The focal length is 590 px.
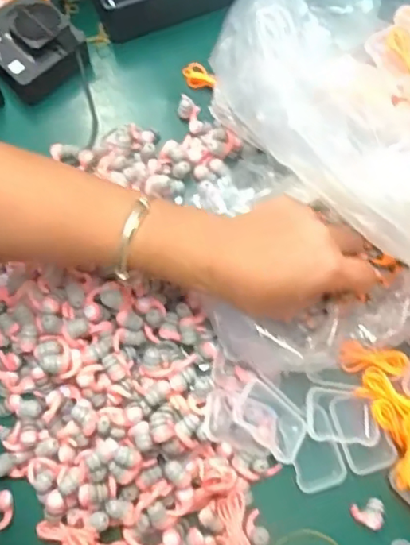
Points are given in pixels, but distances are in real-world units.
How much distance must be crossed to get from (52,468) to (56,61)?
1.056 feet

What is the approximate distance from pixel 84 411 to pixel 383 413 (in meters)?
0.212

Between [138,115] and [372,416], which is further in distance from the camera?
[138,115]

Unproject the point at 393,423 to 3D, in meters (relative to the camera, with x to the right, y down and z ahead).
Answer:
(0.135, 0.107, 0.430)

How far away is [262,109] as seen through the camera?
386mm

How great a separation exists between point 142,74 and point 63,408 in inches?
11.68

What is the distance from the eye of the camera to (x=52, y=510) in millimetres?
408

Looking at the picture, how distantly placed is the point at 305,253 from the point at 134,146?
0.647 ft

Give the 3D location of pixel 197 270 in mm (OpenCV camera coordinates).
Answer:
(-5, -2, 361)

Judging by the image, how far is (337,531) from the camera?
17.14 inches

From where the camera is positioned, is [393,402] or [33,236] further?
[393,402]

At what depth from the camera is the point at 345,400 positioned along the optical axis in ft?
1.452

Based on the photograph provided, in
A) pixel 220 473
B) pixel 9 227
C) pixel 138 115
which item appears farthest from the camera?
pixel 138 115

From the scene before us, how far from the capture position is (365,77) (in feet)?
1.297

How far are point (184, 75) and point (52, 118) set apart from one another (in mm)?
124

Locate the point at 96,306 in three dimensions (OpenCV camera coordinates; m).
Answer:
(-0.077, 0.023, 0.418)

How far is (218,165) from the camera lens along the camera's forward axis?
1.601 feet

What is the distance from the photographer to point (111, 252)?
356 millimetres

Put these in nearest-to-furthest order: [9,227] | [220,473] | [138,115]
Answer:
[9,227], [220,473], [138,115]

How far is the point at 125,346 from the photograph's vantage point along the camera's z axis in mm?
427

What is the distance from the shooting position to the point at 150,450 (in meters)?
0.404

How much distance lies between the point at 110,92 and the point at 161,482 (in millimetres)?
330
